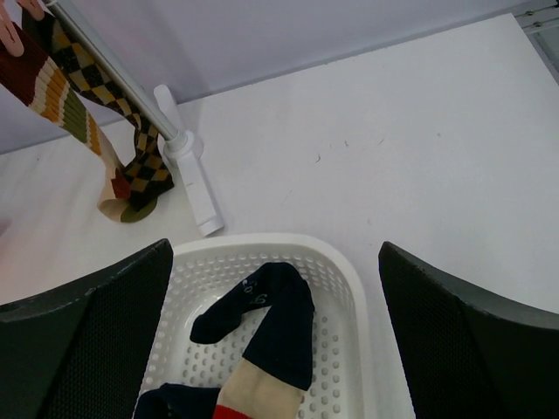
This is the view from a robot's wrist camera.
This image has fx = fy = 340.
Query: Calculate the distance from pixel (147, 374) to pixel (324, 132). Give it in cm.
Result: I'd say 36.3 cm.
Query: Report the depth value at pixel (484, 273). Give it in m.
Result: Somewhere near 0.318 m.
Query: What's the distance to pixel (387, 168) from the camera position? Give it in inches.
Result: Looks like 16.3 in.
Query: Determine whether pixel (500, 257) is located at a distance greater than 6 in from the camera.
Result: yes
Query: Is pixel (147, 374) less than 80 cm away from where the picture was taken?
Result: yes
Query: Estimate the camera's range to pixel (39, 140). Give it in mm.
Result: Looks like 760 mm.
